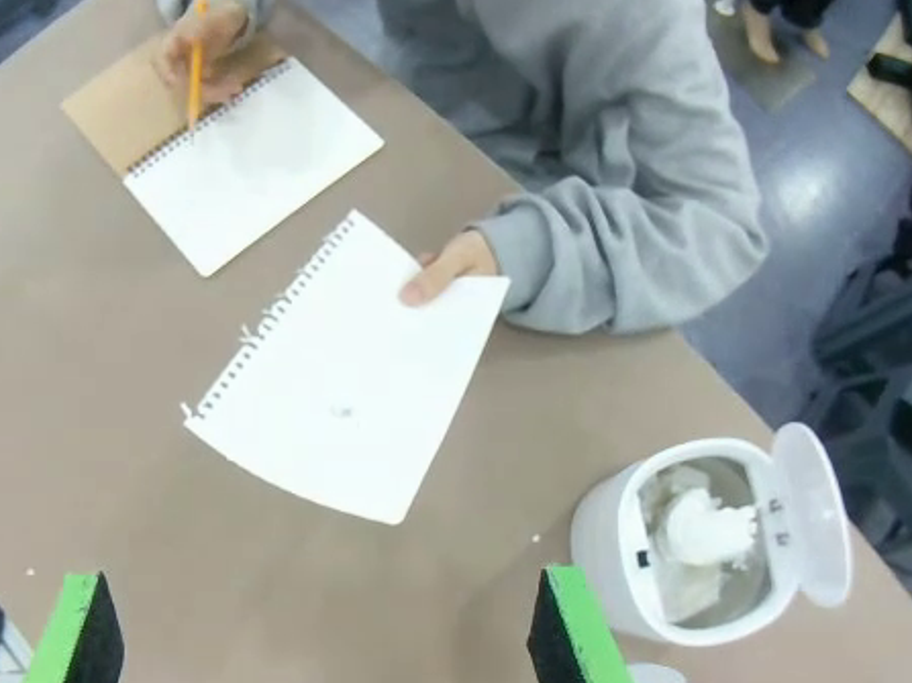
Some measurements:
Prompt: Suppose the spiral notebook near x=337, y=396 is to be moved into the grey hoodie's column of the photo. Is the needed shift toward the right?
Response: yes

Prompt: In a mirror-image copy of the picture, is the grey hoodie farther right than the spiral notebook?
Response: no

